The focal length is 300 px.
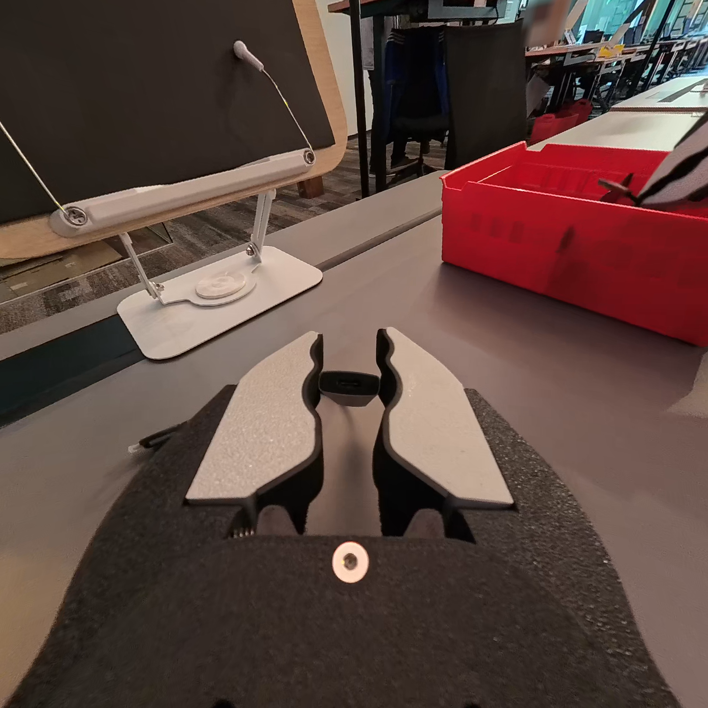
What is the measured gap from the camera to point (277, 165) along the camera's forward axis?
0.26 metres

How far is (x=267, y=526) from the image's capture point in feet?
0.19

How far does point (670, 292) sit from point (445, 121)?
112.69 inches

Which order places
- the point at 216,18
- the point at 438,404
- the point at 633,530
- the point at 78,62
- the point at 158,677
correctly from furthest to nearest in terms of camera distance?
the point at 216,18 > the point at 78,62 > the point at 633,530 > the point at 438,404 > the point at 158,677

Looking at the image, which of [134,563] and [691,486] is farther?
[691,486]

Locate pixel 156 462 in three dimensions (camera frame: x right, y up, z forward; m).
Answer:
(-0.046, -0.025, 0.069)

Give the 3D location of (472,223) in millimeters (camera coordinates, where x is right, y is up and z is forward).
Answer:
(134, 148, 337)

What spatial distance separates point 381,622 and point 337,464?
17.0 centimetres

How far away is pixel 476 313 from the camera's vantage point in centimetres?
31.9

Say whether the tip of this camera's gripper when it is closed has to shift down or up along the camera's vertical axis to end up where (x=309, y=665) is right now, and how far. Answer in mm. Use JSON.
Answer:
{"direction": "down", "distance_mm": 49}

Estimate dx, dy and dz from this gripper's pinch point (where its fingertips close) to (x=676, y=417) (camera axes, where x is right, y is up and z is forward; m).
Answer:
(0.235, -0.055, 0.071)

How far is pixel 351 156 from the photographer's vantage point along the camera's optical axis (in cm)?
416.2

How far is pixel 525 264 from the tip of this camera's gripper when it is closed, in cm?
27.2

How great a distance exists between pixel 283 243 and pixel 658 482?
49.9 cm

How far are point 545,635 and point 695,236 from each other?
309 mm

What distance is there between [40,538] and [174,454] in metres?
0.21

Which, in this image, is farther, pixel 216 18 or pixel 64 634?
pixel 216 18

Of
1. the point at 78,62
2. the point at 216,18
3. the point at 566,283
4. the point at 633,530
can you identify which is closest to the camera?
the point at 633,530

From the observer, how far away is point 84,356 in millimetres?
310

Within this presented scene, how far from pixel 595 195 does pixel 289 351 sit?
0.50 meters

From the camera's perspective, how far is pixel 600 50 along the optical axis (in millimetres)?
3603

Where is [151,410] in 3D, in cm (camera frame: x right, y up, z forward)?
(-17.2, -4.8, 25.2)

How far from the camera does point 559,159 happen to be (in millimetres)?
407

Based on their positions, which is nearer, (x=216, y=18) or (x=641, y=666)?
(x=641, y=666)

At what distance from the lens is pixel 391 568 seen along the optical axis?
49 millimetres

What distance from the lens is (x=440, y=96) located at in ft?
8.34

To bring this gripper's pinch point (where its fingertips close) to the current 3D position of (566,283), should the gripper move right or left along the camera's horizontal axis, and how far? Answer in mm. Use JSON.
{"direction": "right", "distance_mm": 217}
